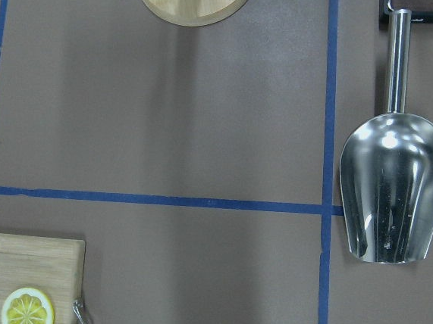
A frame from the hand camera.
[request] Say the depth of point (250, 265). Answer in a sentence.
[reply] The camera depth at point (250, 265) is 366 mm.
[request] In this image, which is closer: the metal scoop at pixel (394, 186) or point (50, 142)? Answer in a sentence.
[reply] Depth-wise, of the metal scoop at pixel (394, 186) and point (50, 142), the nearer is the metal scoop at pixel (394, 186).
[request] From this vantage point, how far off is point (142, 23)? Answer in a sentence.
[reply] The estimated depth of point (142, 23) from the camera is 408 mm.
